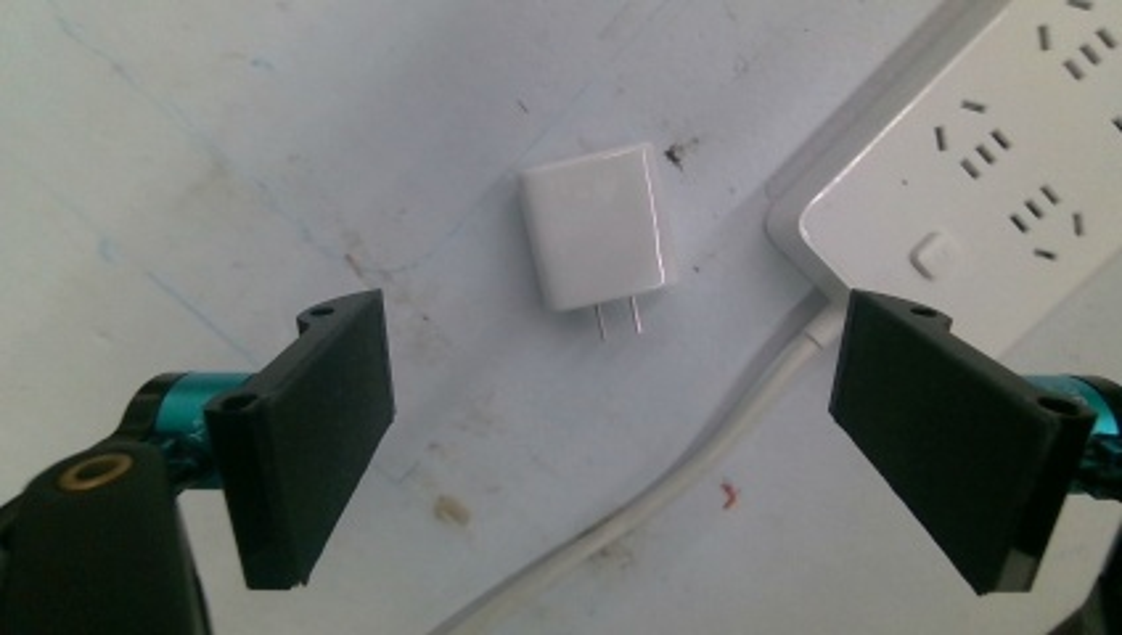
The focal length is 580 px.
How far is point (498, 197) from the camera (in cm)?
21.3
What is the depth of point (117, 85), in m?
0.207
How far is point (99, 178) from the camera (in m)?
0.212
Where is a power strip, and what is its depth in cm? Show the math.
Position in the image: (948, 205)
Endpoints: (891, 64), (1095, 268)
Span in the image = √((1095 - 891)² + (268 - 64)²) = 288 px
Actual span ≈ 9.7 cm
Depth = focal length × actual span / span in the image = 580 × 9.7 / 288 = 19.5 cm
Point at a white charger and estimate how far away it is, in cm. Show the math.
Position in the image: (596, 226)
Endpoints: (584, 157), (612, 300)
Span in the image = √((612 - 584)² + (300 - 157)²) = 146 px
Actual span ≈ 4.8 cm
Depth = focal length × actual span / span in the image = 580 × 4.8 / 146 = 19.1 cm
